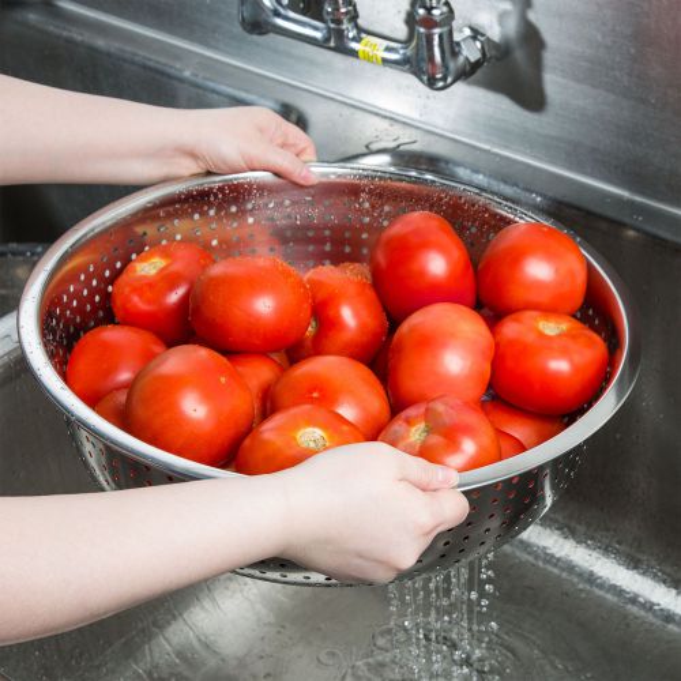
The segment joining the red tomato @ (293, 439) and the pile of tomato @ (347, 347) has a length of 0.16 meters.
Measured end to end, the pile of tomato @ (347, 347) is approximately 0.35 meters.
From one end to the other, the stainless steel colander @ (303, 245) is roughly 0.42 meters.
Measured from the camera, the stainless steel colander @ (303, 245) is 1.29 meters away.
